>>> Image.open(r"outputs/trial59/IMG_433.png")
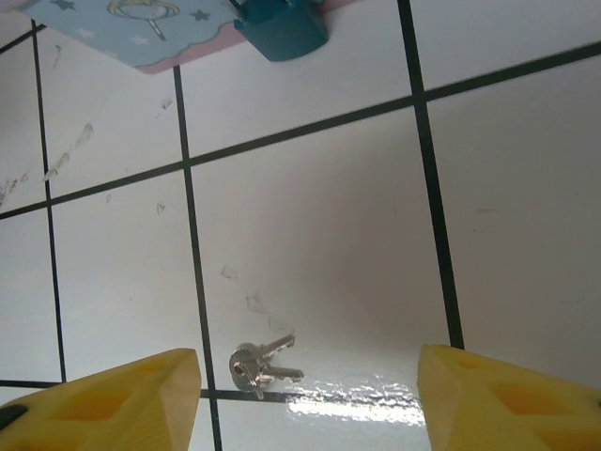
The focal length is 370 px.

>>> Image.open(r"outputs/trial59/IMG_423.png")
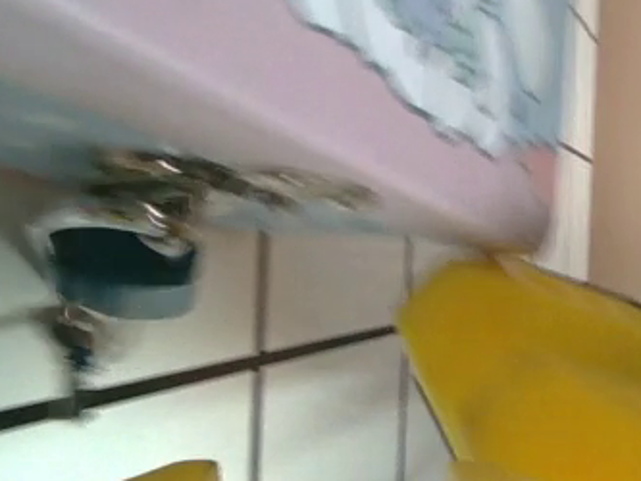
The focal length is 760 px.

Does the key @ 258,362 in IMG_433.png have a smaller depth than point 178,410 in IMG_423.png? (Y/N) Y
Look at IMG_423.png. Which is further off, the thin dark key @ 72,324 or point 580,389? The thin dark key @ 72,324
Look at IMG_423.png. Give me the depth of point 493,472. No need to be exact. Approximately 9 cm
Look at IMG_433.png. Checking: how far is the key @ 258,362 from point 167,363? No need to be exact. Approximately 7 cm
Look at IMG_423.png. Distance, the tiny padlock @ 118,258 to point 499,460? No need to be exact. Approximately 7 cm
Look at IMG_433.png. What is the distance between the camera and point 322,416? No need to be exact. Approximately 14 cm
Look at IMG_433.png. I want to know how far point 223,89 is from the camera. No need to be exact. Approximately 16 cm
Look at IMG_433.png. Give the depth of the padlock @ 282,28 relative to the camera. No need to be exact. Approximately 12 cm
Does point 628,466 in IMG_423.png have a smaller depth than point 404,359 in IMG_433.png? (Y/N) Y
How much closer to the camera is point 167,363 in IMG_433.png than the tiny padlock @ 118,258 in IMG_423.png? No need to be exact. 5 cm
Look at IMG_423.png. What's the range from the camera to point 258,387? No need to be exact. Approximately 20 cm
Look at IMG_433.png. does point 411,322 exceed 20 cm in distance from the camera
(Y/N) N
